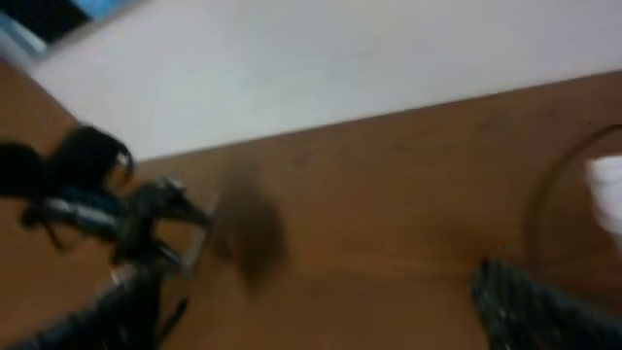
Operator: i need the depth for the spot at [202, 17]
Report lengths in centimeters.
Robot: The spot at [202, 17] sits about 59.4 centimeters away.
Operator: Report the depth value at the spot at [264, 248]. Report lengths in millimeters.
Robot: Looks like 518 millimeters.
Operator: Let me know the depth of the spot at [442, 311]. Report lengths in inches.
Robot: About 13.5 inches.
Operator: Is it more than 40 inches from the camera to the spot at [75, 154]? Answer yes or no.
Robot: No.
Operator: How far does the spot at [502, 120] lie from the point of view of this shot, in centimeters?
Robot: 49.7 centimeters, roughly.
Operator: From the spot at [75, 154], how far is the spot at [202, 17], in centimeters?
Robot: 35.1 centimeters
